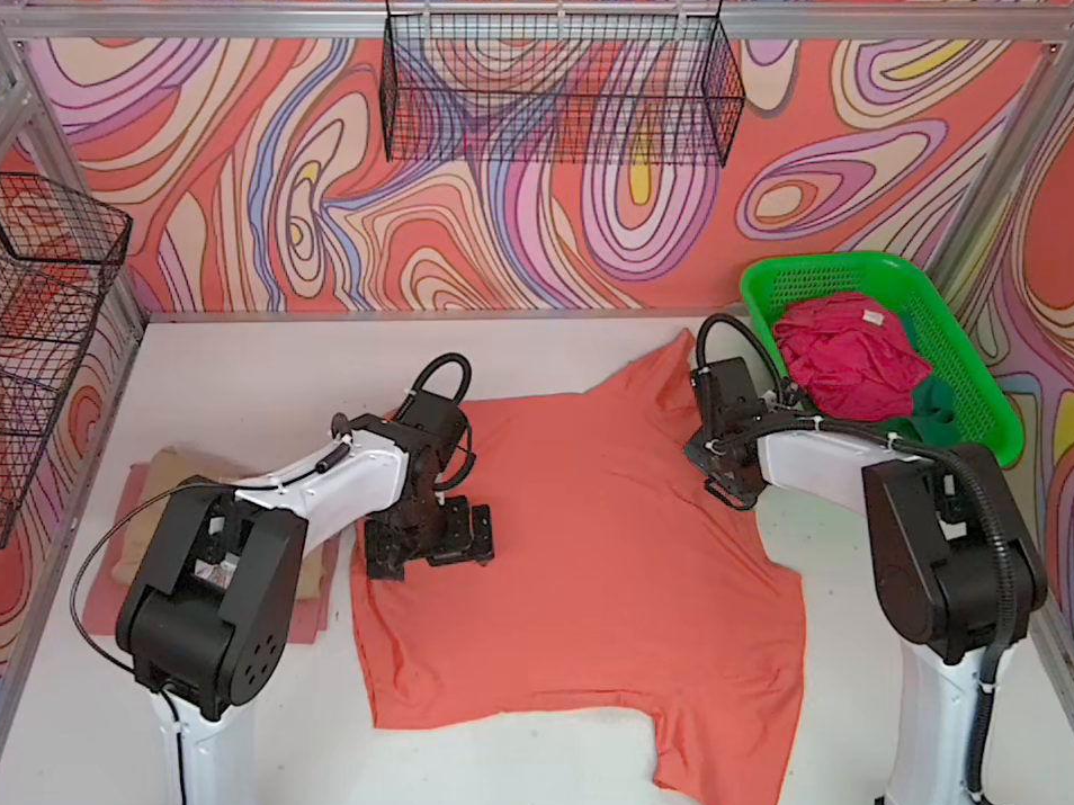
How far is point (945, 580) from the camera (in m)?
0.554
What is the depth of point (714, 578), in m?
0.946
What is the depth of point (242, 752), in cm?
60.1
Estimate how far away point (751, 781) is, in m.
0.817
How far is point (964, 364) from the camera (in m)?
1.079
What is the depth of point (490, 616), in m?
0.926
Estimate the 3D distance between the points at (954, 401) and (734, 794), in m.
0.598
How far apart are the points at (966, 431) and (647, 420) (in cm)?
40.5
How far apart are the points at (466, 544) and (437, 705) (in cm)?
17.1
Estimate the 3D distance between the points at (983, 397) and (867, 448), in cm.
51.2
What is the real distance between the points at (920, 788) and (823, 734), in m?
0.209
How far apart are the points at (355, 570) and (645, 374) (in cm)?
46.9
